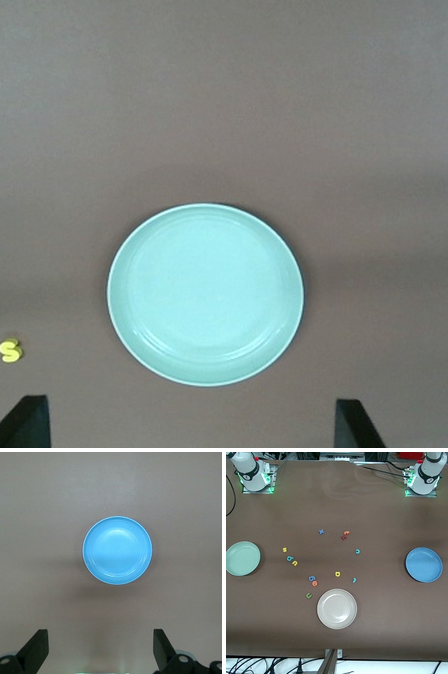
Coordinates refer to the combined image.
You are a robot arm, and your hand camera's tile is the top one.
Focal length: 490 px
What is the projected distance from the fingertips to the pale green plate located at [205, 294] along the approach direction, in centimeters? 35.0
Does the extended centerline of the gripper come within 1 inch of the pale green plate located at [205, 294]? no
